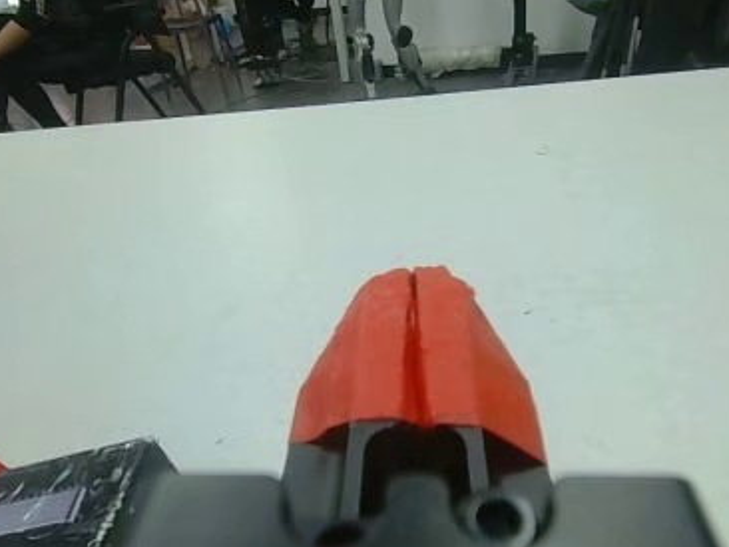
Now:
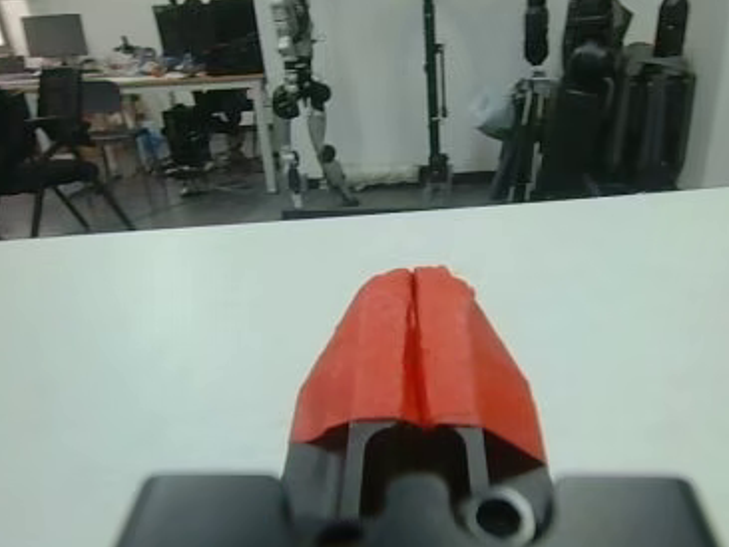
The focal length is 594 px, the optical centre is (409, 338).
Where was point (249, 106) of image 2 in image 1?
out of view
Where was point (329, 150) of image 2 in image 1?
[405, 32]
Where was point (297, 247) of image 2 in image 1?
[371, 132]
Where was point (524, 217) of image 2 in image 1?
[619, 95]
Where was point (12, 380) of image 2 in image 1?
[101, 261]
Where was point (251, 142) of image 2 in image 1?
[324, 26]
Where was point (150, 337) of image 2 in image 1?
[226, 221]
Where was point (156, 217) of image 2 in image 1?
[232, 110]
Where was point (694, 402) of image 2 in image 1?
out of view
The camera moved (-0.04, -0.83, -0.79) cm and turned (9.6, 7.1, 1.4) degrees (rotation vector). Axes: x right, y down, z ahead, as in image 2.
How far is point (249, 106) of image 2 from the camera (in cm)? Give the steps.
Match in image 1: out of view, so can't triangulate
Depth by eye: about 305.3 cm
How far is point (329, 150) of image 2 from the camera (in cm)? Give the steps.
Match in image 1: (405, 32)
Lens distortion: small
Without the rotation = (405, 32) rotated by (-9.6, -7.1, -1.4) degrees = (328, 148)
Shift in y = 148 - 150 = -2 px, too small to triangulate
Depth by eye: about 271.2 cm
